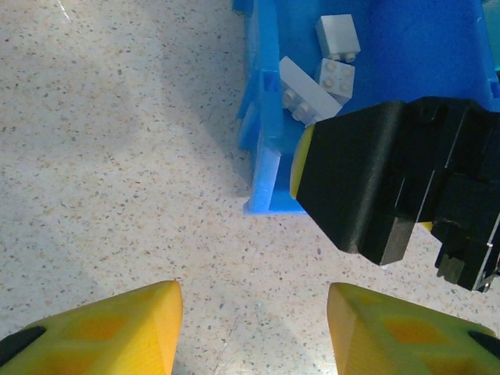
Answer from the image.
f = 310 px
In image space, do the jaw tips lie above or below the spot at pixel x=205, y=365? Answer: above
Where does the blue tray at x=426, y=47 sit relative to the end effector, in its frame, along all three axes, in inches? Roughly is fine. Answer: 5 inches right, then 3 inches up, then 7 inches forward
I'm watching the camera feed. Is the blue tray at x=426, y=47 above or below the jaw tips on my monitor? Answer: above
